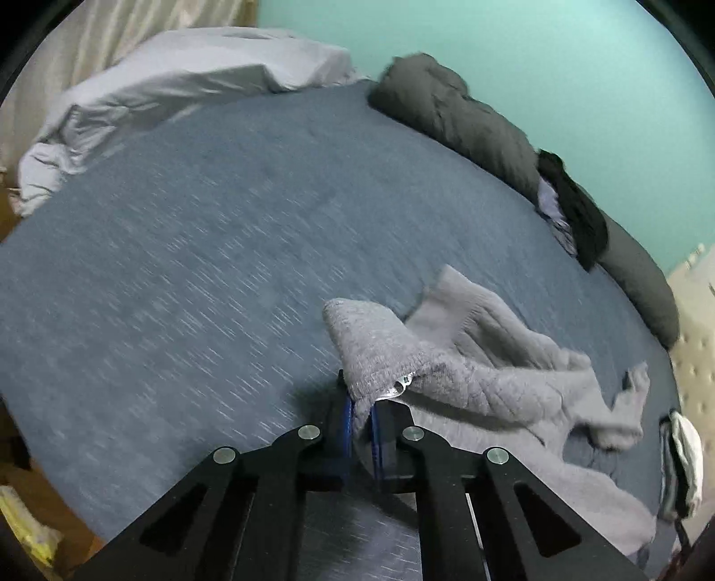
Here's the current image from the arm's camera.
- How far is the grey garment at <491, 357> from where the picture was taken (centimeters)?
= 20.4
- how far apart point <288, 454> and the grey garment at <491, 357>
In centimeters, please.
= 19.0
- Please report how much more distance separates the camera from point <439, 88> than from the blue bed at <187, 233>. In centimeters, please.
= 41.2
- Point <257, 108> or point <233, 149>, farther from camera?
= point <257, 108>
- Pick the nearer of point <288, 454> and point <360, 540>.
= point <288, 454>
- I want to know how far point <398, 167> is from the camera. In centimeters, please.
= 49.3
